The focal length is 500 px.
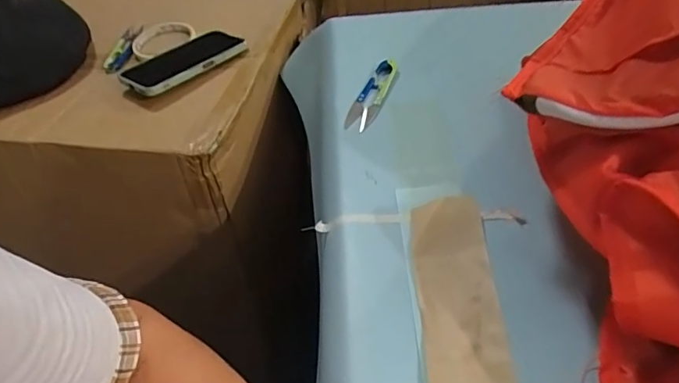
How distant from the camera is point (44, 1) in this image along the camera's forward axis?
0.645m

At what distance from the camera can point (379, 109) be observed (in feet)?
1.669

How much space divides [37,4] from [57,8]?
0.079ft

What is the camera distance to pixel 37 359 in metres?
0.243

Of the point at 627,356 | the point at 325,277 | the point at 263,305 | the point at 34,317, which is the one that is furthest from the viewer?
the point at 263,305

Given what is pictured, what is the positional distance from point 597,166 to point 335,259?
0.205 metres

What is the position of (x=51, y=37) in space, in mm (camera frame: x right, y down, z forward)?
(-372, -198, 635)

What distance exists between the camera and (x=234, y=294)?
697mm

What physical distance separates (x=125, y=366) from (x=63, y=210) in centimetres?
36.2

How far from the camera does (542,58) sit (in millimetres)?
374

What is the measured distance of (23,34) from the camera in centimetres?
62.5

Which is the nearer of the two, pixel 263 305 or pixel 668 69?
pixel 668 69

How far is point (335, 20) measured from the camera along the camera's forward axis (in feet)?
2.094

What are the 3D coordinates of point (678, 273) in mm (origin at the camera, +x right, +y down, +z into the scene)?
(175, 42, 261)

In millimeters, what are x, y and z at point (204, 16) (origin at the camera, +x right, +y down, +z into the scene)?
(-220, -284, 802)

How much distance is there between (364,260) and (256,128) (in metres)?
0.291

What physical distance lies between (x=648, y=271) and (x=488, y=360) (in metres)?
0.112

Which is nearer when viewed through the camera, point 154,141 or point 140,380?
point 140,380

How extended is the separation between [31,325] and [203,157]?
302 mm

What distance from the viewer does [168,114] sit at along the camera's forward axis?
0.559m

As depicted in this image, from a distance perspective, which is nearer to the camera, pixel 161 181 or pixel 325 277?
pixel 325 277

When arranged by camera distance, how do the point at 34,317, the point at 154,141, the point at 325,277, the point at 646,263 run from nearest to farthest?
the point at 34,317 → the point at 646,263 → the point at 325,277 → the point at 154,141

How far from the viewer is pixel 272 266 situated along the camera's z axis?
0.686 meters
